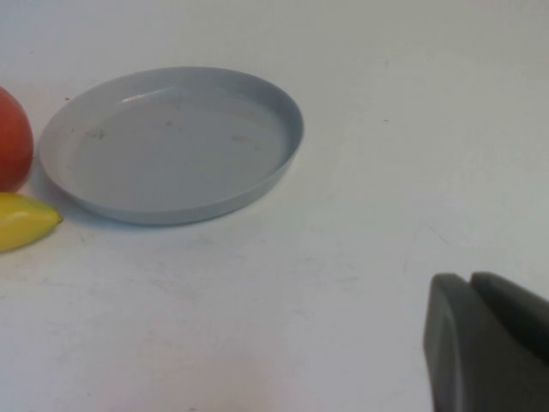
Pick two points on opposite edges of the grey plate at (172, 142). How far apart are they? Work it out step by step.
Actual span ≈ 18.1 cm
Opposite edges: (40, 161), (302, 132)
Span in the image = √((302 − 40)² + (161 − 132)²) = 264 px
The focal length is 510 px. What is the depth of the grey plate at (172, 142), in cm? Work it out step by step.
Distance from the camera = focal length × actual span / span in the image = 510 × 18.1 / 264 = 35.0 cm
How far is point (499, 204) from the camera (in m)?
0.333
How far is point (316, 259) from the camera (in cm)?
29.8
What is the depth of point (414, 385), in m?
0.240
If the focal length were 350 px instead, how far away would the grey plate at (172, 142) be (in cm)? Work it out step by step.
Distance from the camera = focal length × actual span / span in the image = 350 × 18.1 / 264 = 24.0 cm
